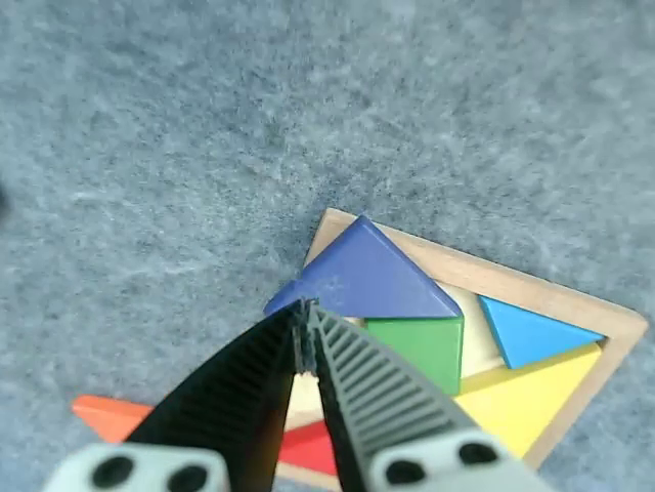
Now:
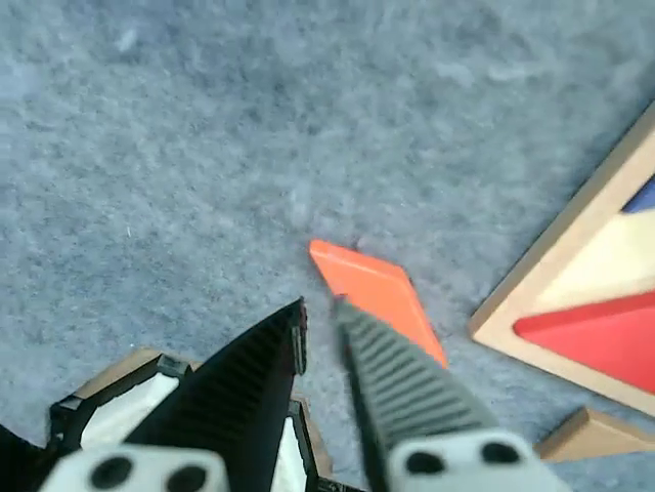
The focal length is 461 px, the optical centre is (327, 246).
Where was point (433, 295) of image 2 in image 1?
hidden
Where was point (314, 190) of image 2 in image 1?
[72, 357]
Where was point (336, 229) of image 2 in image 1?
[99, 384]
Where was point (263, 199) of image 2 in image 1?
[34, 367]
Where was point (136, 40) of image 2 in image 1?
out of view
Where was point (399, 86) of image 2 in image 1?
[109, 280]
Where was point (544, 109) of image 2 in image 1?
[223, 287]
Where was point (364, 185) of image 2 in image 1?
[110, 350]
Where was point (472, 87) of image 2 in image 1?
[163, 277]
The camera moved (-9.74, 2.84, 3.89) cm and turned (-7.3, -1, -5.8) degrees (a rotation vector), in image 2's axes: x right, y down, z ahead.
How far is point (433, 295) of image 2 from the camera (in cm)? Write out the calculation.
Match in image 1: hidden, so can't triangulate
Estimated depth ~ 17.1 cm
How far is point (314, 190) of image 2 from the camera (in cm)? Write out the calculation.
Match in image 1: (72, 357)
Lens distortion: small
Corrected for the turn = (72, 357) rotated by (7.3, 1, 5.8) degrees = (80, 271)
Disparity in x = 80 - 314 = -234 px
Pixels from centre = 80 - 327 = -247 px
Depth = (focal length * move right - pixels from centre * move ahead) / disparity = (461 * (-9.74) - (-247) * 3.89) / (-234) = (-4490.14 - (-960.83)) / (-234) = -3529.31 / (-234) = 15.1 cm
